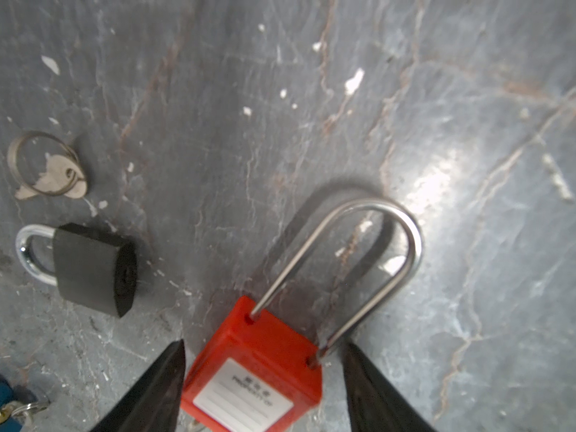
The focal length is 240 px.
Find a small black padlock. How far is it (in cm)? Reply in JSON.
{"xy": [94, 267], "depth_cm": 9.3}
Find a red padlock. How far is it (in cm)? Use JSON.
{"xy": [255, 374], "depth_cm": 8.1}
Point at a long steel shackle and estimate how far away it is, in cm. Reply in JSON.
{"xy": [417, 243], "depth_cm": 7.5}
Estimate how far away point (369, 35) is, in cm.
6.4
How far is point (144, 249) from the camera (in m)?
0.10
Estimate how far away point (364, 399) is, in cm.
7.6
